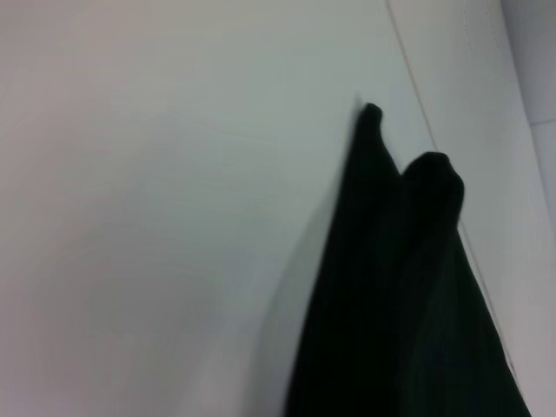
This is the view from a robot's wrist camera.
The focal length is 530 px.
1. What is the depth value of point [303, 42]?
approximately 24.1 centimeters
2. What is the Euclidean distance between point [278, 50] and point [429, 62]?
approximately 24.5 centimeters
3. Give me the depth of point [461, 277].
approximately 41.4 centimeters
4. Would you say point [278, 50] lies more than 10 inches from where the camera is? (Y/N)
N
